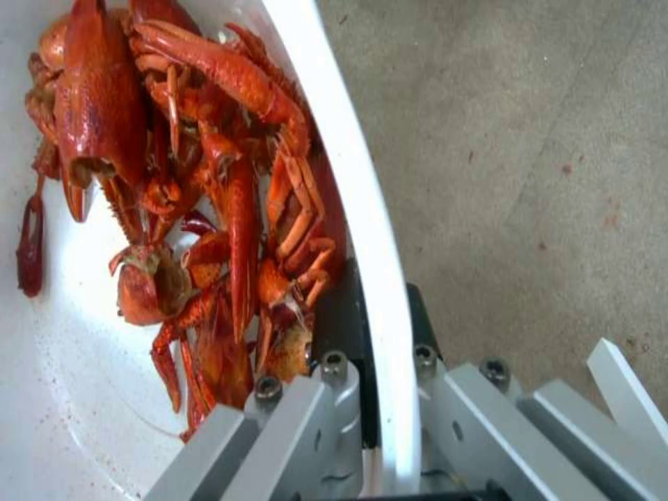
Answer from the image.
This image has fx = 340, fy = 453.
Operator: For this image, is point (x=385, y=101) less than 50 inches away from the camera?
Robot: Yes.
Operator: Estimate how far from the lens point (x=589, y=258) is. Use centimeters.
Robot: 62.9 centimeters.
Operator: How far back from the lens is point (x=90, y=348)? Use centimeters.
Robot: 17.6 centimeters.
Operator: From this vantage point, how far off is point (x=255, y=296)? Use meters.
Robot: 0.136 meters.
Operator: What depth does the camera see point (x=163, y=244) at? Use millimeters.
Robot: 147 millimeters.
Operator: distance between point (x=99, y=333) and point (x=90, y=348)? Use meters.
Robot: 0.008 meters.
